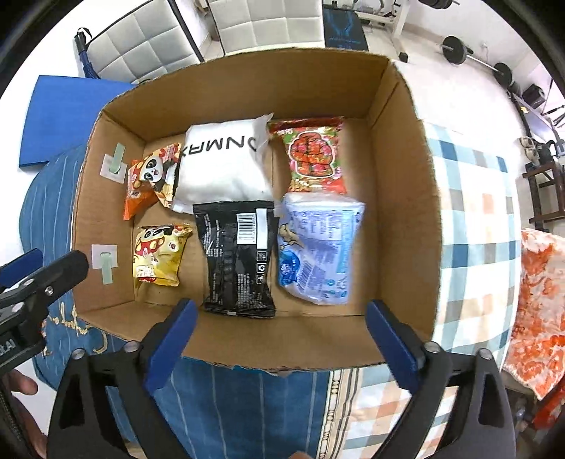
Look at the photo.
### Distance between the point at (127,294) and the point at (297,324) please
Use centimeters. Format: JSON
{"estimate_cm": 23.7}

### What's the depth of the point at (127,294) in this frame? Use centimeters. Format: JSON
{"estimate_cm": 25.1}

### If I'm looking through this camera, how far away is the point at (126,283)? Use centimeters. Format: JSON
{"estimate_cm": 25.3}

### farther from camera: the point at (373,80) than the point at (445,278)? Format: JSON
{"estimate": false}

### What distance is there between the point at (445,312) and the point at (256,388)? Use centimeters. Format: JSON
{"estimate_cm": 28.4}

### How far off is the point at (256,388) from whoever took this picture? Use centimeters. Format: JSON
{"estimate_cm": 25.3}

### The point at (126,283) is how far from the point at (373,80)? Use centimeters. Format: JSON
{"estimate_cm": 39.5}

